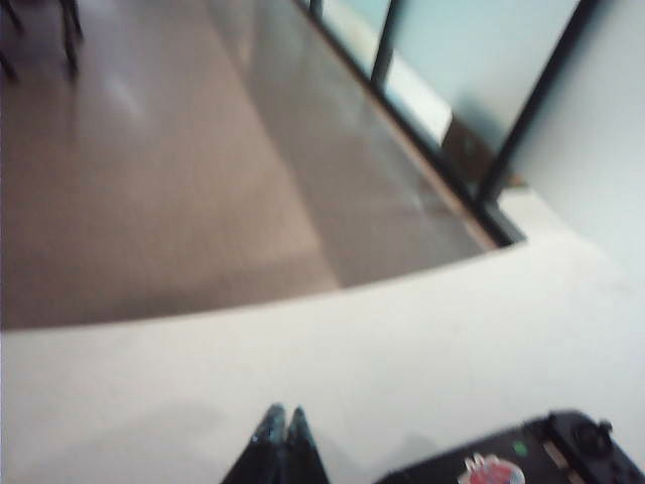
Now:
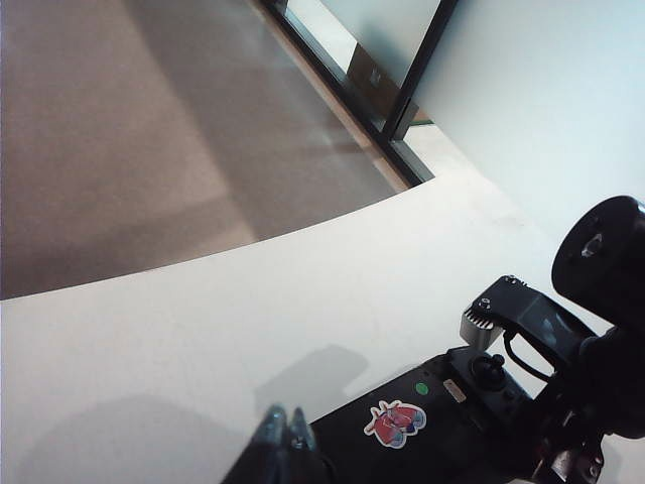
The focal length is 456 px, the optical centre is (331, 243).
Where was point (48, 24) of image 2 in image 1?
[178, 97]
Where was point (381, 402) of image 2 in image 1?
[476, 455]
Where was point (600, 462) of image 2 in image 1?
moved
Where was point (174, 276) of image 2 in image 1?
[281, 311]
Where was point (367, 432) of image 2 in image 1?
[461, 482]
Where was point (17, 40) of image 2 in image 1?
[152, 109]
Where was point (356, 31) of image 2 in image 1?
[452, 104]
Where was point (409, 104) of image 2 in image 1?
[503, 170]
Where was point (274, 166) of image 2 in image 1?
[364, 226]
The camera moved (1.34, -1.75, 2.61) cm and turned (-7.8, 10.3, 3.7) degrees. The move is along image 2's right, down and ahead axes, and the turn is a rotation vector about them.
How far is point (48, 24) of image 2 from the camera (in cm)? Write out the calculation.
Same point in image 1: (178, 97)
Lens distortion: small
Corrected for the turn = (178, 97) rotated by (7.8, -10.3, -3.7) degrees = (54, 23)
Shift in x = 54 - 48 = 6 px, too small to triangulate
Depth ≈ 182.9 cm
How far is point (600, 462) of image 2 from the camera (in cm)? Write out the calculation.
Same point in image 1: it moved, so can't triangulate
Depth ≈ 27.2 cm
